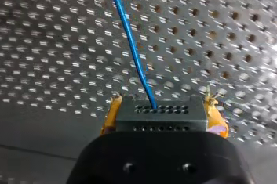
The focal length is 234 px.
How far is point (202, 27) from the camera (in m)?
0.247
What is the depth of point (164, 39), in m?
0.259
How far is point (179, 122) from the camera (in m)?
0.110
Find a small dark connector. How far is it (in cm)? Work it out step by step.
Location: (160, 114)
Opposite edges: (117, 114), (205, 114)
Span in pixels = 205 - 117 = 88 px
Physical span ≈ 4.3 cm
Depth = focal length × physical span / span in pixels = 234 × 4.3 / 88 = 11.4 cm
